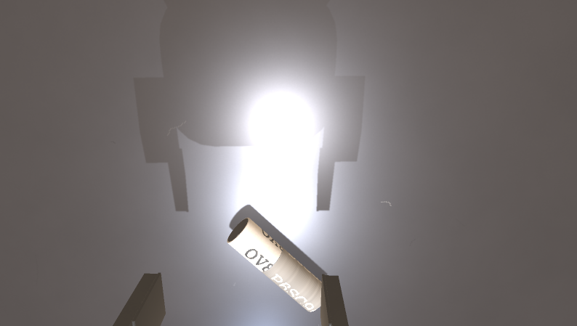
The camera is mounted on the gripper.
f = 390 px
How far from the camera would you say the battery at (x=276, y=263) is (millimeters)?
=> 215
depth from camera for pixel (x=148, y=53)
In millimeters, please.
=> 196
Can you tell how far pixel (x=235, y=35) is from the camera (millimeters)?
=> 194
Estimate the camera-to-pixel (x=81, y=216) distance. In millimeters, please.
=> 223
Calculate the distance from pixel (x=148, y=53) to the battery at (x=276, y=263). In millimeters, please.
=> 130
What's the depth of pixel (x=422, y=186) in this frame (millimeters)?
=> 220
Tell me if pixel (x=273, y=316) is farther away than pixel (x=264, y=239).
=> yes
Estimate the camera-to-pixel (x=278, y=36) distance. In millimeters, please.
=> 194
